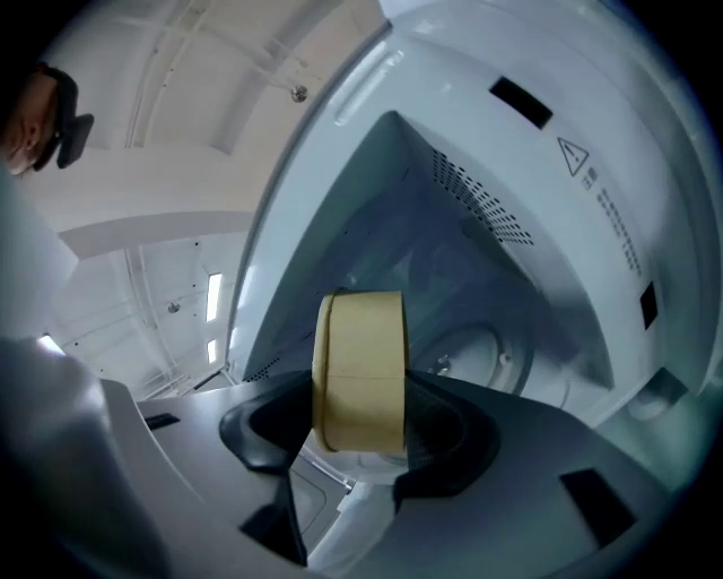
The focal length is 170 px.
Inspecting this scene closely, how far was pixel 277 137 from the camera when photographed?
2.101 meters

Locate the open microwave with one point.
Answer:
(531,192)

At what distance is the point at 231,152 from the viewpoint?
159.2 centimetres

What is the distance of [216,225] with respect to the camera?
1047mm

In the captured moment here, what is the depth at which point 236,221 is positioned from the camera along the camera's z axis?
1.181 metres

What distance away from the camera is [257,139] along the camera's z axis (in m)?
1.878

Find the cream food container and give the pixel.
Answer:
[359, 361]
